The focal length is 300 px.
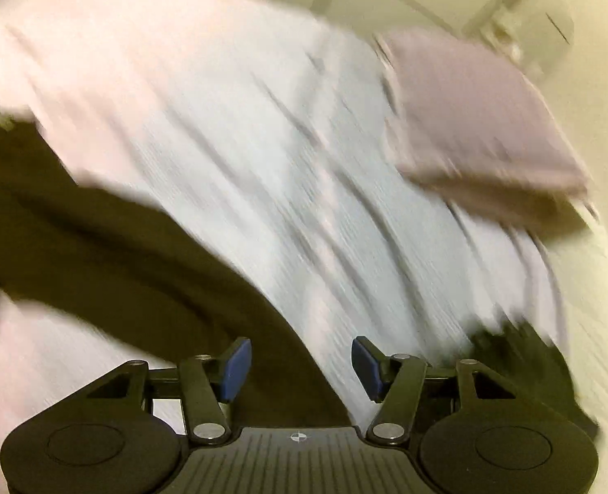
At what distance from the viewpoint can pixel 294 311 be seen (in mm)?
309

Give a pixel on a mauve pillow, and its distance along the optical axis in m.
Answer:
(475, 121), 0.480 m

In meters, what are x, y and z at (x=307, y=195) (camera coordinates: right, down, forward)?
(0.005, -0.068, 0.399)

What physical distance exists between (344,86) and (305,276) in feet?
1.640

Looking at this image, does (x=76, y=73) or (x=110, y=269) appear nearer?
(x=110, y=269)

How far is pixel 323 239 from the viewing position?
0.373 meters

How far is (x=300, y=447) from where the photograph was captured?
0.157 feet

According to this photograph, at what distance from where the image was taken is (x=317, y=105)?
0.529 m

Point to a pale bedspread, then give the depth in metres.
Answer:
[258, 150], 0.405 metres

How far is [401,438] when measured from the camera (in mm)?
49

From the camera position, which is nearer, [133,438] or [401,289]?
[133,438]

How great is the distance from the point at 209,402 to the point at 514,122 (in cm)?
65.2

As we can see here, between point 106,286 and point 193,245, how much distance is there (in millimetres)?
97

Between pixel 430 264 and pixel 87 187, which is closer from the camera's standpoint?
pixel 87 187

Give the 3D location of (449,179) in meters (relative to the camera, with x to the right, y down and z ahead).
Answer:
(0.256, -0.124, 0.490)

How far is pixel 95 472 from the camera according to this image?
0.032 meters

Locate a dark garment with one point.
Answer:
(106,240)

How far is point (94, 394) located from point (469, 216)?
605 mm

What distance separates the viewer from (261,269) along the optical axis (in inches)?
12.50

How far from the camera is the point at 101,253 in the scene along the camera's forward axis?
0.816ft
